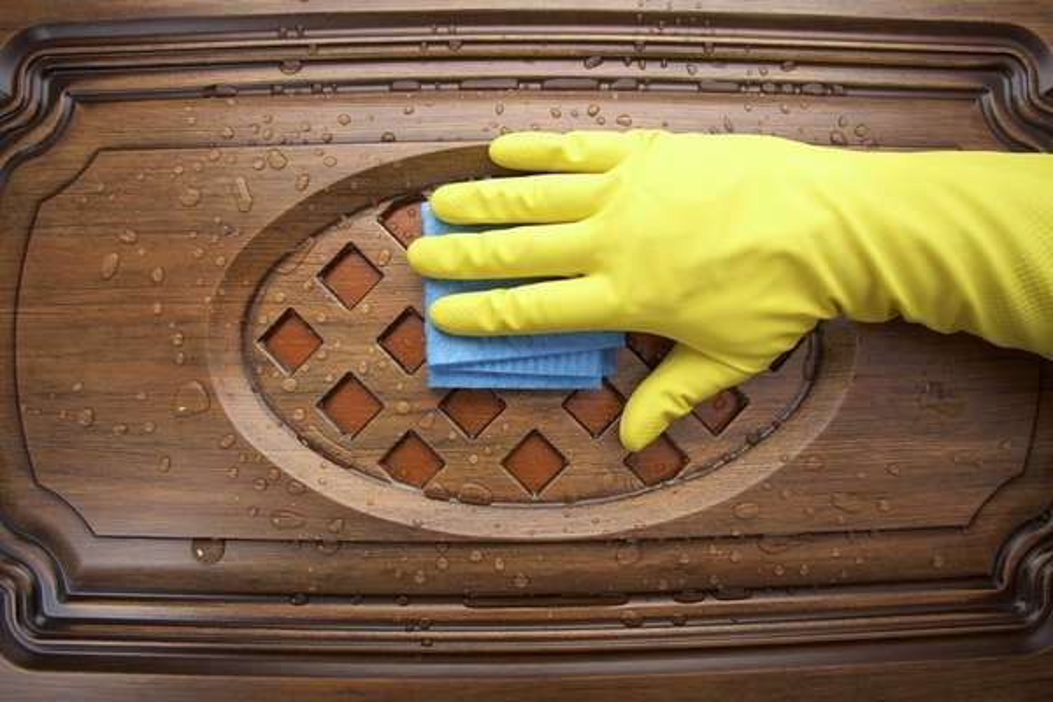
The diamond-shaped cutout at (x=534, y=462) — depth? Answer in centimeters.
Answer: 56.9 cm.
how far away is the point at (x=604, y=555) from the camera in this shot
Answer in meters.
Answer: 0.564 m.
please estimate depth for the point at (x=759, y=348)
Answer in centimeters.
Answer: 54.8 cm.
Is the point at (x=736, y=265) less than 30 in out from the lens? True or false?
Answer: True.
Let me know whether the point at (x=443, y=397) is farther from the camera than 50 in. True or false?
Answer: False.
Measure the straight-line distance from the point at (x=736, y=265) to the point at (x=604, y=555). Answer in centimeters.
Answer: 14.5 cm.
